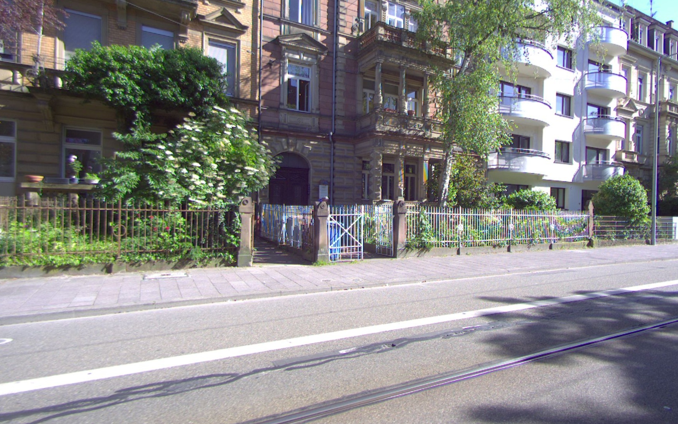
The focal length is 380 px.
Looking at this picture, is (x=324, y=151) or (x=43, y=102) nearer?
(x=43, y=102)

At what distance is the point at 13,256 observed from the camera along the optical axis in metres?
7.26

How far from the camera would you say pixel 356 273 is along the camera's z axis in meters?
8.22

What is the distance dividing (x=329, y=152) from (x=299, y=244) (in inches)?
267

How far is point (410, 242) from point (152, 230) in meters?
6.89

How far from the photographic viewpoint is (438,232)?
1212 cm

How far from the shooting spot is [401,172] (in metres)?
18.3

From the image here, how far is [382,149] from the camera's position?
1603cm

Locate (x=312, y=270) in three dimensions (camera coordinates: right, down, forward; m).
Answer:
(-0.59, 1.25, 8.48)

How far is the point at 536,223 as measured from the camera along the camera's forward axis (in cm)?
1438

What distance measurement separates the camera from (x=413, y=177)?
19027mm

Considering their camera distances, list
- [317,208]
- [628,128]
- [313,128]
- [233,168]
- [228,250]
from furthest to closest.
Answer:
[628,128]
[313,128]
[233,168]
[317,208]
[228,250]

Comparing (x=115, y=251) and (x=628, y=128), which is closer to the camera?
(x=115, y=251)

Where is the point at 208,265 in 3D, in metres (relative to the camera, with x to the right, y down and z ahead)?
(-2.84, 1.13, 8.48)

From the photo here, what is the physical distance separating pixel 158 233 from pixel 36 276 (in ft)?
8.13

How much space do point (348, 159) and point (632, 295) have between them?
39.0 ft

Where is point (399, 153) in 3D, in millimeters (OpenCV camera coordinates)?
(2565, -2385, 16200)

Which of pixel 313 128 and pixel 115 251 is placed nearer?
pixel 115 251

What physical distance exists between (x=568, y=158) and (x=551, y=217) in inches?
470

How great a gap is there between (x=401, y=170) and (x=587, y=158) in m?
16.4

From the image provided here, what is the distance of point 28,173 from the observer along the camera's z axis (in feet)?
35.5

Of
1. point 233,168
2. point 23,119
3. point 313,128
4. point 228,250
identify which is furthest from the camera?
point 313,128

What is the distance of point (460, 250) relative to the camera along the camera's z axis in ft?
40.6
